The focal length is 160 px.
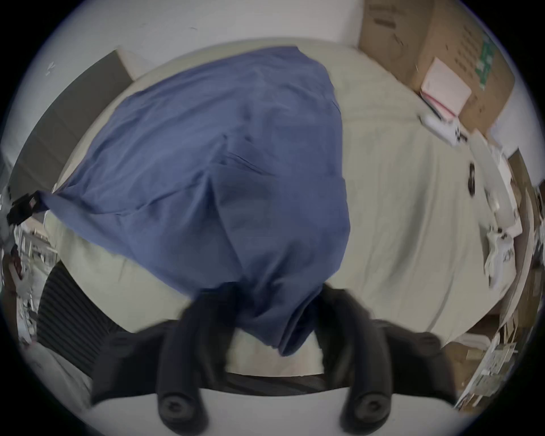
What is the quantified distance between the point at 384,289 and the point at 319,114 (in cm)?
20.3

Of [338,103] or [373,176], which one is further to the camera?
[338,103]

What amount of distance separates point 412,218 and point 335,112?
0.15 meters

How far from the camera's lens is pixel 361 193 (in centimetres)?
12.9

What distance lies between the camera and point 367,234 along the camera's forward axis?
0.401 ft

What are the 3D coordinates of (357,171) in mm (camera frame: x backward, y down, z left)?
(-134, -44, -81)

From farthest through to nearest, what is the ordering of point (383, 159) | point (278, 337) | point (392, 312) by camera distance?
point (383, 159) > point (392, 312) > point (278, 337)

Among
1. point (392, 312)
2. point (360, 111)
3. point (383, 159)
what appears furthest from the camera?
point (360, 111)

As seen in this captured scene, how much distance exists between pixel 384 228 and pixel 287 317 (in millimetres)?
109

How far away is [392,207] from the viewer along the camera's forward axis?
121 mm

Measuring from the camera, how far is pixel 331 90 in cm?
18.3

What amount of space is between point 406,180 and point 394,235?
0.07 meters

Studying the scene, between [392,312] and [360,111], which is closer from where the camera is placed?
[392,312]

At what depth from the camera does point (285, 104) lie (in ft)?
0.57

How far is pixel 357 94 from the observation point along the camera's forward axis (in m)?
0.19

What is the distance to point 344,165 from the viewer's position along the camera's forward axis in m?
0.14

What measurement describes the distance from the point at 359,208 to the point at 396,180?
0.191 ft

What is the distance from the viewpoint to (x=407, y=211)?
11.8 cm

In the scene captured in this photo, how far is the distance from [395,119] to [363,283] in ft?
0.79

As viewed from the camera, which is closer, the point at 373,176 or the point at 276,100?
the point at 373,176

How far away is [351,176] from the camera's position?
0.13 metres

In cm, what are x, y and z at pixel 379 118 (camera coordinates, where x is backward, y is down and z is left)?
(-16.6, -14.0, -15.1)

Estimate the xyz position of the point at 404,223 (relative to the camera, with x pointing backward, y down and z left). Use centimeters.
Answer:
(-11.6, 0.5, -12.1)
